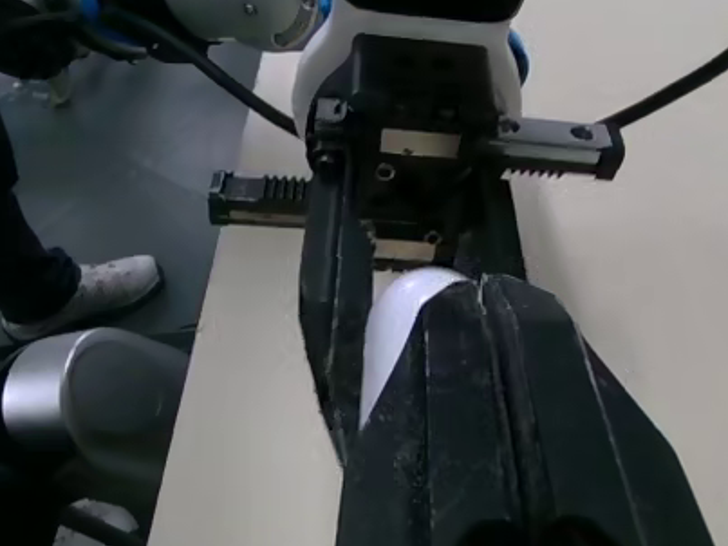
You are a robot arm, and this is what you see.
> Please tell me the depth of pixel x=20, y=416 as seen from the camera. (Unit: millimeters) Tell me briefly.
Roughly 396 mm.
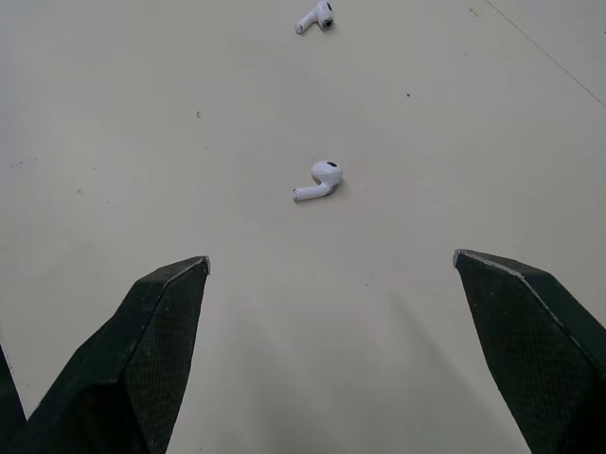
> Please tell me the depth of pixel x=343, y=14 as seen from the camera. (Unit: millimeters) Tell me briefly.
Roughly 275 mm.
